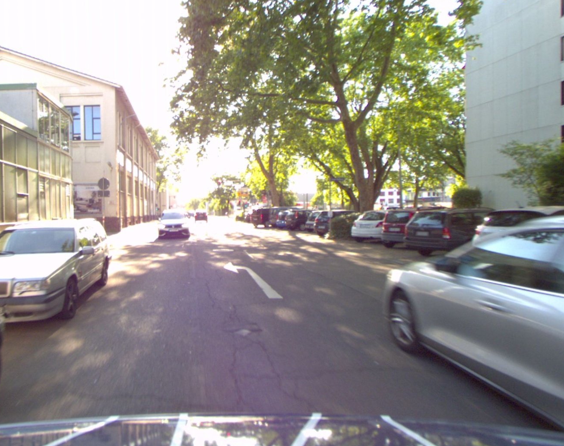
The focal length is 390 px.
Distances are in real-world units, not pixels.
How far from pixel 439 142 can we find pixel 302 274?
46796 mm

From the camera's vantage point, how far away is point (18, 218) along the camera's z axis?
1298 cm

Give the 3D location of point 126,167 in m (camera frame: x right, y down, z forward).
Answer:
(-14.00, -5.01, 32.81)

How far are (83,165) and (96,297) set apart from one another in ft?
78.5

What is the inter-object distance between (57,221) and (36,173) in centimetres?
286

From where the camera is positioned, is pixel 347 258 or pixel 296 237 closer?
pixel 347 258

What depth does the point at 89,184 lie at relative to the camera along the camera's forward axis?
90.0 feet

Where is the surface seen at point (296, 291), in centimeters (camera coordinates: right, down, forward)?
(16, 132, 795)

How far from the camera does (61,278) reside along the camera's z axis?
493 centimetres

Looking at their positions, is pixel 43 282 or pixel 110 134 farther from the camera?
pixel 110 134

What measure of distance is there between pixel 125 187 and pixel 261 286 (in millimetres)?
28429

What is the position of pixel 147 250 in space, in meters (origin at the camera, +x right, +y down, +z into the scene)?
(-5.83, 1.18, 16.00)

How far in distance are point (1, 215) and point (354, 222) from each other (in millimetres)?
14293

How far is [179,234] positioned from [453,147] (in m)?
45.8

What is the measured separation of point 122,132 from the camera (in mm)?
32193

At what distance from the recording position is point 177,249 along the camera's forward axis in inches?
641

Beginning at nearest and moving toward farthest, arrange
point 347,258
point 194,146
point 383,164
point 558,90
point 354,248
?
point 347,258 → point 354,248 → point 558,90 → point 194,146 → point 383,164

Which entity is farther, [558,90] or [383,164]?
[383,164]

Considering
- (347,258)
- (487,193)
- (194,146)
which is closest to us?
(347,258)

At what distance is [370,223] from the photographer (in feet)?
60.3

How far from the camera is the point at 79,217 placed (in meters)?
27.3

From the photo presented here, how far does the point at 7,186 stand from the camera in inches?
420

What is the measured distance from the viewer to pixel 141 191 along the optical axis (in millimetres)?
46930
